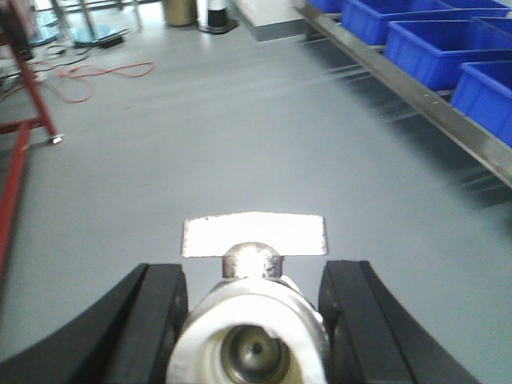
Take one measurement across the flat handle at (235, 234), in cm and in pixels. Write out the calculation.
Actual size ≈ 5.5 cm
Opposite edges: (183, 235), (324, 233)
Apparent size = √((324 - 183)² + (235 - 233)²) = 141 px
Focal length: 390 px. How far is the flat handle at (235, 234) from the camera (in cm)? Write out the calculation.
Depth = focal length × actual size / apparent size = 390 × 5.5 / 141 = 15.2 cm
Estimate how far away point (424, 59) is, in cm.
155.3
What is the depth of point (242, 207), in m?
1.647
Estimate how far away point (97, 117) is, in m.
2.355
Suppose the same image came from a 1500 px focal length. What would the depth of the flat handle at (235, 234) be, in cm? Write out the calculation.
Depth = focal length × actual size / apparent size = 1500 × 5.5 / 141 = 58.5 cm
